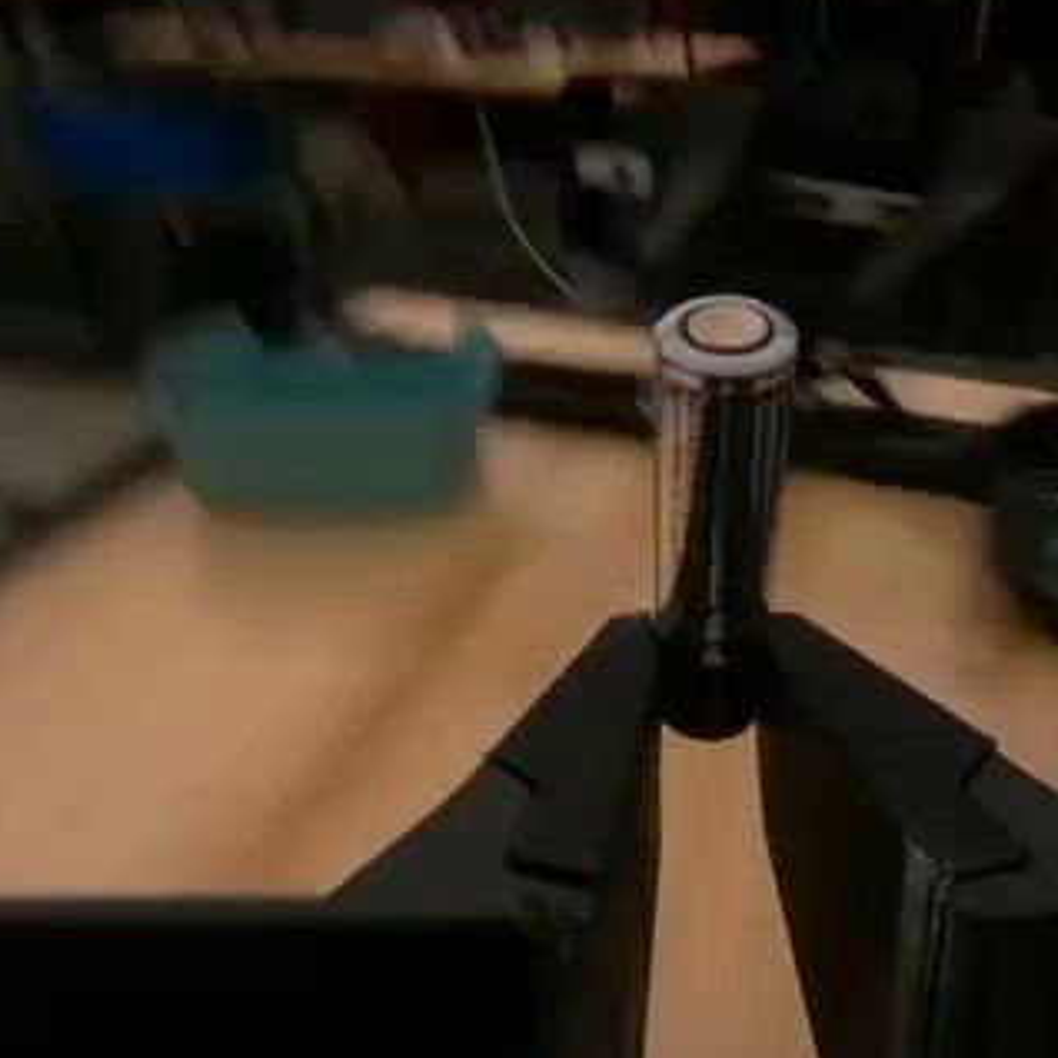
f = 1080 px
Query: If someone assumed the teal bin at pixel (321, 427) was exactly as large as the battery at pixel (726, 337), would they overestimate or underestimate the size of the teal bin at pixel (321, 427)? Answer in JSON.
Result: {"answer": "underestimate"}
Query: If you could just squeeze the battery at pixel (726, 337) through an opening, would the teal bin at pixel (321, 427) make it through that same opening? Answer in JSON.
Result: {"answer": "no"}
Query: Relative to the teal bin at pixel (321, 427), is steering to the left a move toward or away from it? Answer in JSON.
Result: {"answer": "toward"}
